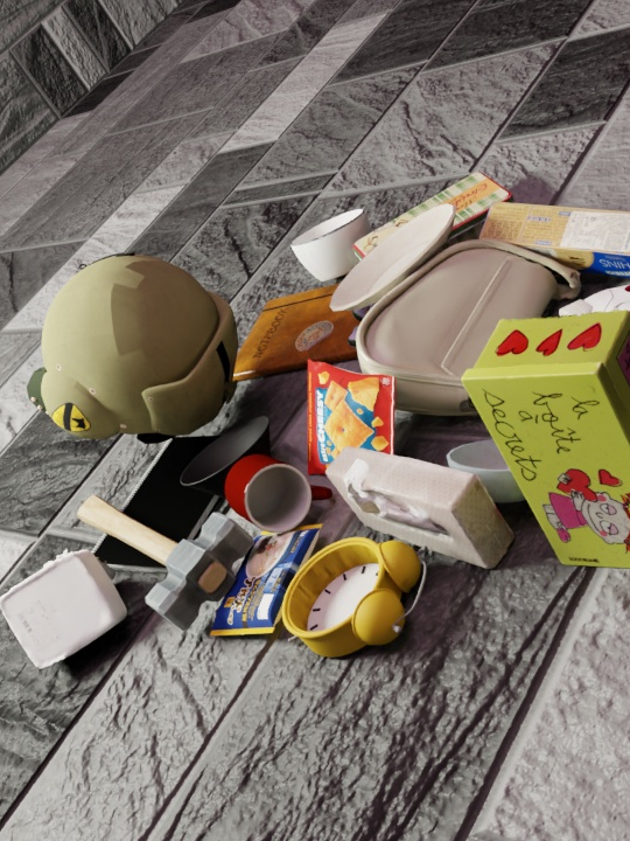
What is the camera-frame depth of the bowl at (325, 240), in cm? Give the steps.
Edge pixels: (294, 255), (366, 212)
Real size across the view ≈ 11.8 cm
Size in pixels = √((366 − 294)² + (255 − 212)²) = 84 px
Focal length ≈ 1070 px
Distance = focal length × real size / size in pixels = 1070 × 11.8 / 84 = 150.3 cm
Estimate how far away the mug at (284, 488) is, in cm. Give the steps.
Edge pixels: (230, 467), (306, 518)
Real size across the view ≈ 9.8 cm
Size in pixels = √((306 − 230)² + (518 − 467)²) = 92 px
Distance = focal length × real size / size in pixels = 1070 × 9.8 / 92 = 114.0 cm
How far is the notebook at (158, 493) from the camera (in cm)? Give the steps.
Edge pixels: (213, 436), (124, 566)
Real size across the view ≈ 19.1 cm
Size in pixels = √((213 − 124)² + (566 − 436)²) = 158 px
Distance = focal length × real size / size in pixels = 1070 × 19.1 / 158 = 129.3 cm
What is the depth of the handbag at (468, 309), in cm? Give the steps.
Edge pixels: (535, 250), (398, 409)
Real size across the view ≈ 23.4 cm
Size in pixels = √((535 − 398)² + (409 − 250)²) = 210 px
Distance = focal length × real size / size in pixels = 1070 × 23.4 / 210 = 119.2 cm
